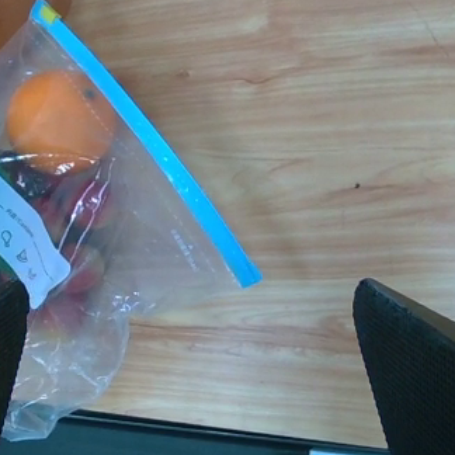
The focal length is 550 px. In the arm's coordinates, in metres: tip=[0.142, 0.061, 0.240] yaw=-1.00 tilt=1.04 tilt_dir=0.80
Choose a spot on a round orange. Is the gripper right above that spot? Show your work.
Round orange: at (62, 121)
Where the gripper would land: (320, 292)
Gap right in the image ≈ -0.155 m
Gap up in the image ≈ 0.114 m
Image right, in the arm's axes = (cos(yaw), sin(yaw)) = (cos(-1.00), sin(-1.00)) = (0.540, -0.841)
Image up, in the arm's axes = (-sin(yaw), cos(yaw)) = (0.841, 0.540)
Move = gap right × image right + gap up × image up = -0.155 × (0.540, -0.841) + 0.114 × (0.841, 0.540) = (0.012, 0.192) m
Target = tip + move = (0.142, 0.061) + (0.012, 0.192) = (0.154, 0.253) m
Length of the move = √(0.012² + 0.192²) = 0.192 m
Lined up (within 0.02 m)? 0.192 ≥ 0.02, so no
